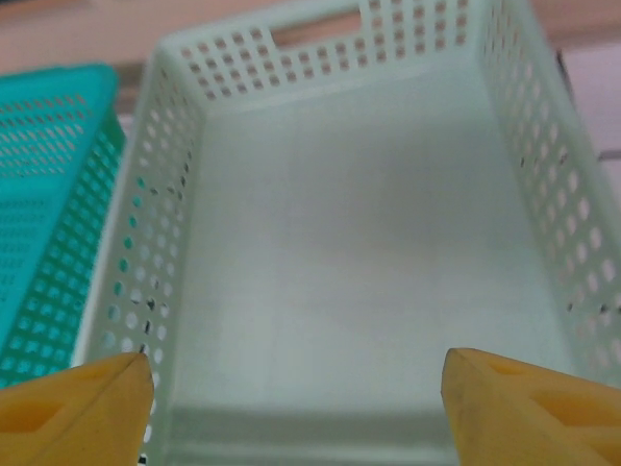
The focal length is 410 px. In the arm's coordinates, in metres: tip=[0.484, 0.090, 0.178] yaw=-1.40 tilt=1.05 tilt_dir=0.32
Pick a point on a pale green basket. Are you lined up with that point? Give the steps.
Pale green basket: at (386, 194)
Where the gripper would land if lowered vertically: (375, 434)
Offset right in the image ≈ 0.027 m
Offset up in the image ≈ 0.149 m
Image right, in the arm's axes = (cos(yaw), sin(yaw)) = (cos(-1.40), sin(-1.40)) = (0.170, -0.985)
Image up, in the arm's axes = (-sin(yaw), cos(yaw)) = (0.985, 0.170)
Move = offset right · image right + offset up · image up = 0.027 · (0.170, -0.985) + 0.149 · (0.985, 0.170) = (0.151, -0.001) m
New position = tip + move = (0.484, 0.090) + (0.151, -0.001) = (0.635, 0.089) m
Length of the move = √(0.151² + (-0.001)²) = 0.151 m
Lined up (within 0.02 m)? 0.151 ≥ 0.02, so no
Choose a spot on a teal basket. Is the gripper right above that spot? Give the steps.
Teal basket: at (39, 137)
Where the gripper would land if lowered vertically: (375, 434)
Offset right in the image ≈ -0.248 m
Offset up in the image ≈ 0.229 m
Image right, in the arm's axes = (cos(yaw), sin(yaw)) = (cos(-1.40), sin(-1.40)) = (0.170, -0.985)
Image up, in the arm's axes = (-sin(yaw), cos(yaw)) = (0.985, 0.170)
Move = offset right · image right + offset up · image up = -0.248 · (0.170, -0.985) + 0.229 · (0.985, 0.170) = (0.183, 0.283) m
New position = tip + move = (0.484, 0.090) + (0.183, 0.283) = (0.667, 0.373) m
Length of the move = √(0.183² + 0.283²) = 0.337 m
Lined up (within 0.02 m)? 0.337 ≥ 0.02, so no
